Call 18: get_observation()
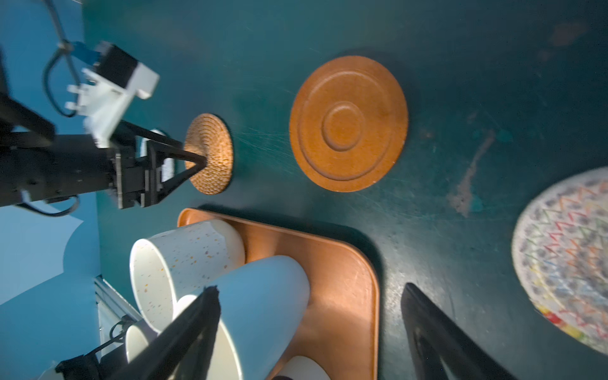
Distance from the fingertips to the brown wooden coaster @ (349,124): 14 centimeters.
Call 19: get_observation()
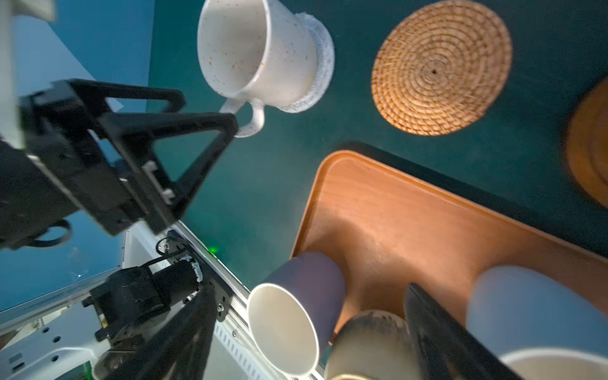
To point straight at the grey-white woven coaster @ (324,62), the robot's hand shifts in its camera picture up.
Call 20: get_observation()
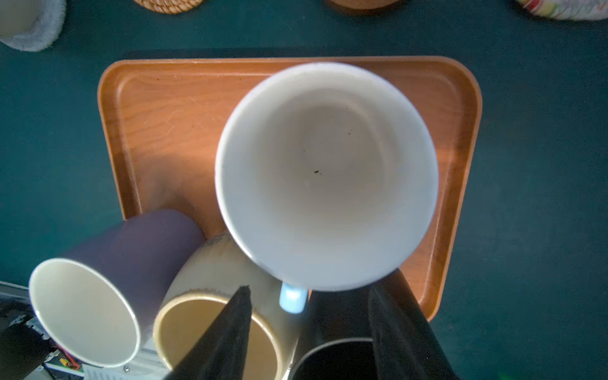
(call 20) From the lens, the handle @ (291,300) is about 11 centimeters away.
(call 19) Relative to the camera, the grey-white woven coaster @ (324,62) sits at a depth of 24 centimeters.
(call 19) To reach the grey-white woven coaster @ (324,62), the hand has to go right.
